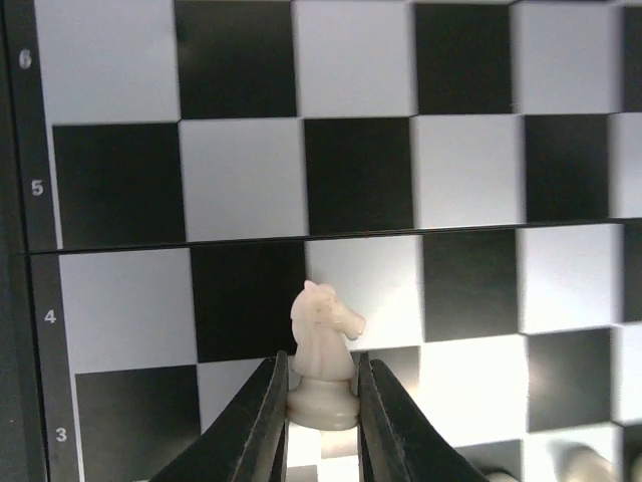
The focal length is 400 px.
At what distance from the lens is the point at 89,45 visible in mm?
98

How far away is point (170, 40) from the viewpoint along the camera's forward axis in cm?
10.1

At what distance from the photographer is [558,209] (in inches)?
4.55

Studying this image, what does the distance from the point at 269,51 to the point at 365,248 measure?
0.059m

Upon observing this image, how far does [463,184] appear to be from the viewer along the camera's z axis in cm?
11.2

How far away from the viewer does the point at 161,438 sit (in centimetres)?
10.6

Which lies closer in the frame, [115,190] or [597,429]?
[115,190]

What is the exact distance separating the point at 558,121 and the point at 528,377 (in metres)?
0.076

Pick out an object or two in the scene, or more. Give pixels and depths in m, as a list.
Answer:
- board [361, 171]: 0.108 m
- white knight [323, 346]: 0.087 m

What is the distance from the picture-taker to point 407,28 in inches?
4.23

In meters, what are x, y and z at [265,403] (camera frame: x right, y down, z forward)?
(-0.010, 0.028, 0.069)

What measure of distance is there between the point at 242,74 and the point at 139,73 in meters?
0.026

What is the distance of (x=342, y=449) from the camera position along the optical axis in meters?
0.112

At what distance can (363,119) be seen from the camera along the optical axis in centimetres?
10.7

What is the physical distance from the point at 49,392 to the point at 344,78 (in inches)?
4.49

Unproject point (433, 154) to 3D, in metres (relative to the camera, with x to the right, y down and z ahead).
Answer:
(0.031, -0.025, 0.110)
